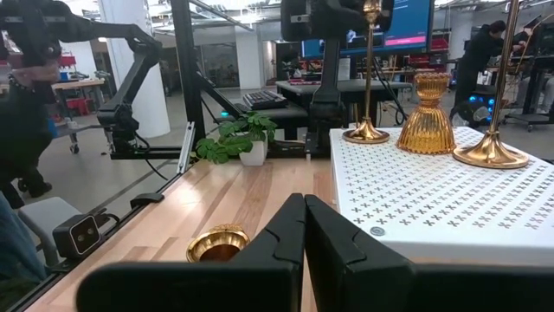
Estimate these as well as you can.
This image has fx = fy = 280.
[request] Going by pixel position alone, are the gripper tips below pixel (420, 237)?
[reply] No.
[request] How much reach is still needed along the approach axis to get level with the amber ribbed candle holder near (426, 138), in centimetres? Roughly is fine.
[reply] About 23 centimetres, forward only.
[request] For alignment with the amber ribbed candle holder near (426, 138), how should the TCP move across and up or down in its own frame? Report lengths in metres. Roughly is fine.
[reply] Move 0.17 metres right and 0.04 metres down.
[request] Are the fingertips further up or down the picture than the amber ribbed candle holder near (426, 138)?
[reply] The fingertips are further down in the picture.
